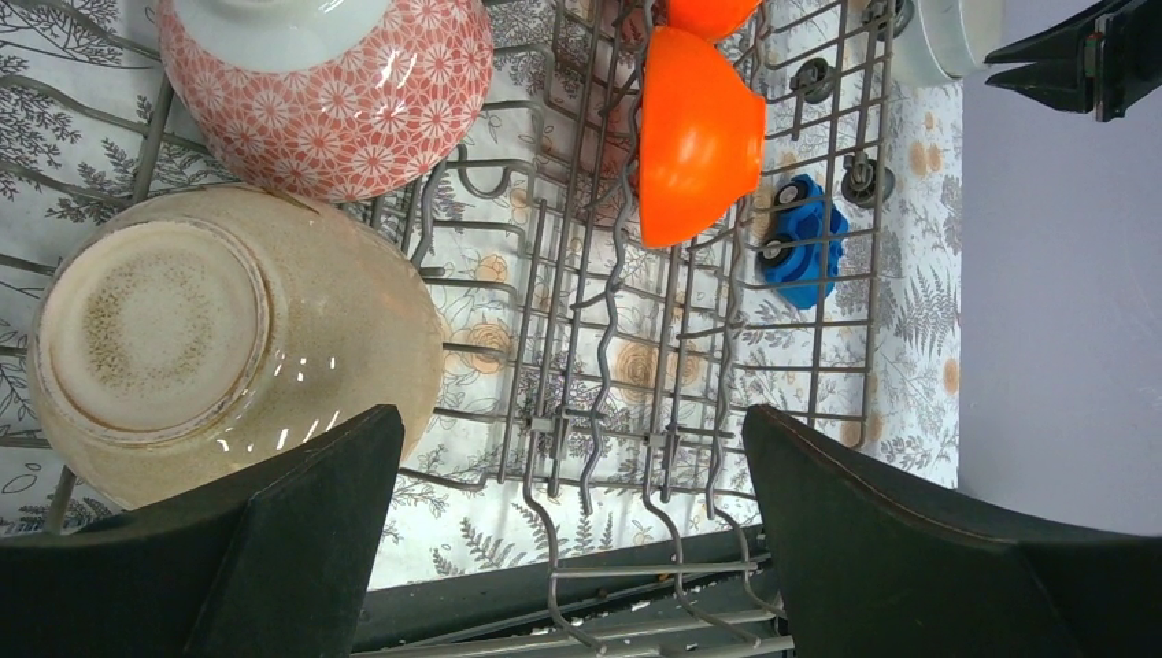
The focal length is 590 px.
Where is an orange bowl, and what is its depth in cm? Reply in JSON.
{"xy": [703, 115], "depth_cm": 27.0}
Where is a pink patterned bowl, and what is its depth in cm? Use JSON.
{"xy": [332, 88], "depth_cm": 17.9}
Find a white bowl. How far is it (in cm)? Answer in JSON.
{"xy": [962, 51], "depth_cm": 47.0}
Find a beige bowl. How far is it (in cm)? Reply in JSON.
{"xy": [240, 321], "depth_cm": 15.0}
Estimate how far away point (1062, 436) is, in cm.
64.4
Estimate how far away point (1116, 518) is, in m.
0.609
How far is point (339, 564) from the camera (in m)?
0.109
